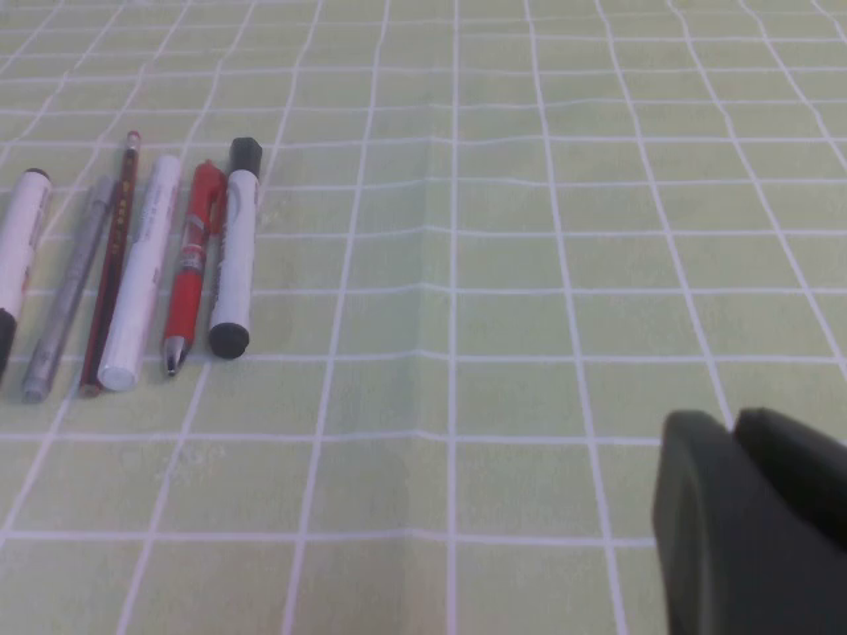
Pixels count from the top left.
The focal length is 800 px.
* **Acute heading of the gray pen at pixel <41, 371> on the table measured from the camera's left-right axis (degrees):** 84
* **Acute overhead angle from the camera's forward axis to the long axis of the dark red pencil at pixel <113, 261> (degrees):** 8
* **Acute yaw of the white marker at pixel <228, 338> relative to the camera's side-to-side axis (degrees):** 84
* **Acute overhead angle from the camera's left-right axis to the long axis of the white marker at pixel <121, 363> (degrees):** 85
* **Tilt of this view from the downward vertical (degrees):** 47
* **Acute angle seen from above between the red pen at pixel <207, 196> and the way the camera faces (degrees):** 1
